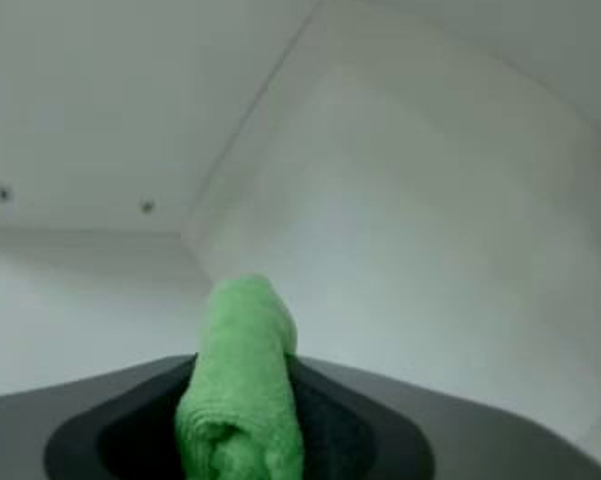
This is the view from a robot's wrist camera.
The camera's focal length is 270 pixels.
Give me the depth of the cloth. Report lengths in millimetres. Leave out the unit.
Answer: 71
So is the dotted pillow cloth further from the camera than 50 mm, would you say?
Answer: Can't see any dotted pillow cloth.
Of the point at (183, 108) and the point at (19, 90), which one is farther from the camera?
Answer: point at (183, 108)
